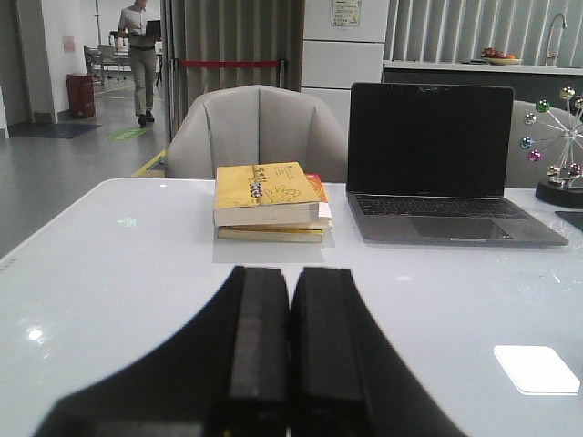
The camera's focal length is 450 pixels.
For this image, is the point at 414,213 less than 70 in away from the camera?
yes

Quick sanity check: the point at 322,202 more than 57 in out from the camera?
no

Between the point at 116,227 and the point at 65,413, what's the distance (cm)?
Somewhere around 67.5 cm.

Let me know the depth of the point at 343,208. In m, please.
It's 0.788 m away.

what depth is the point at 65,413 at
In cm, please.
I'd estimate 6.0 cm.

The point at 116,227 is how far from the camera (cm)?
Close to 69.1 cm.

